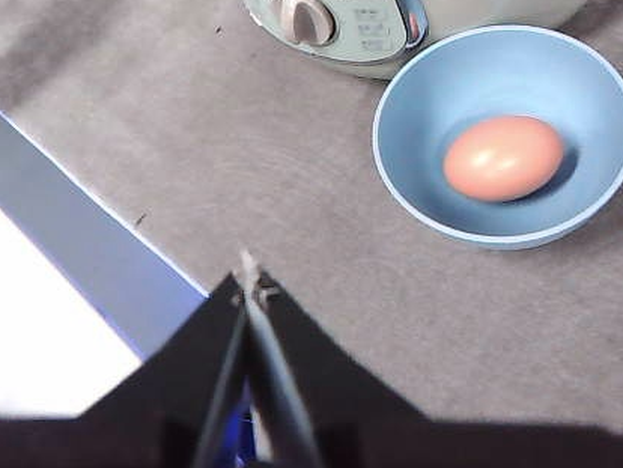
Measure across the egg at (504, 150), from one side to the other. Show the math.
Actual size: about 4.3 cm
Edge pixels: (504, 116), (504, 200)
Size in the image = 200 - 116 = 84 px
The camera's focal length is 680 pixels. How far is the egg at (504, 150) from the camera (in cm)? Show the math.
Distance from the camera = focal length * actual size / size in the image = 680 * 4.3 / 84 = 34.8 cm
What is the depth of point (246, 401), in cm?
11.9
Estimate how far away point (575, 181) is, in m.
0.35
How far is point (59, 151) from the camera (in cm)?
50.2
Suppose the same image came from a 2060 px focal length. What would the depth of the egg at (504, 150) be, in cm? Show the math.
Distance from the camera = focal length * actual size / size in the image = 2060 * 4.3 / 84 = 105.5 cm
